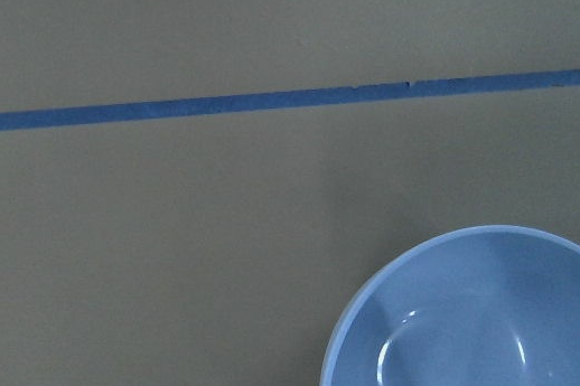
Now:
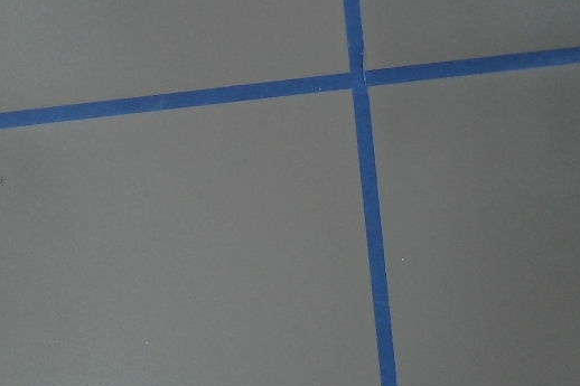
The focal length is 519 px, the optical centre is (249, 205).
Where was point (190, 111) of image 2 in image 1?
out of view
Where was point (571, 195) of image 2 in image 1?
[175, 265]
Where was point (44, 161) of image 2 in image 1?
out of view
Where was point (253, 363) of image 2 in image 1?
out of view
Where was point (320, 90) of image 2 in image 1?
out of view
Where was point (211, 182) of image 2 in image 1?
out of view
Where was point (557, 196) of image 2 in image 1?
[158, 266]
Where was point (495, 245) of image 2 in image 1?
[86, 326]
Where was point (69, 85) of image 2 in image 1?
out of view
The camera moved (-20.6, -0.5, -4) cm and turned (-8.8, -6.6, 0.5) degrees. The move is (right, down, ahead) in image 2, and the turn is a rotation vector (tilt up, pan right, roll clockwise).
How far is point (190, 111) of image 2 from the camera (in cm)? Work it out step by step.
In image 1: out of view, so can't triangulate
Depth ~ 32.7 cm
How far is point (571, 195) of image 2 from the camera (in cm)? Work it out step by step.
In image 1: (175, 265)
Lens distortion: small
With the camera's turn undone = (175, 265) rotated by (8.8, 6.6, -0.5) degrees = (236, 185)
Disparity in x = 236 - 571 = -335 px
Pixels from centre = 236 - 249 = -13 px
Depth = (focal length * move right - pixels from centre * move ahead) / disparity = (519 * (-20.6) - (-13) * (-4)) / (-335) = (-10691.4 - 52) / (-335) = -10743.4 / (-335) = 32.1 cm
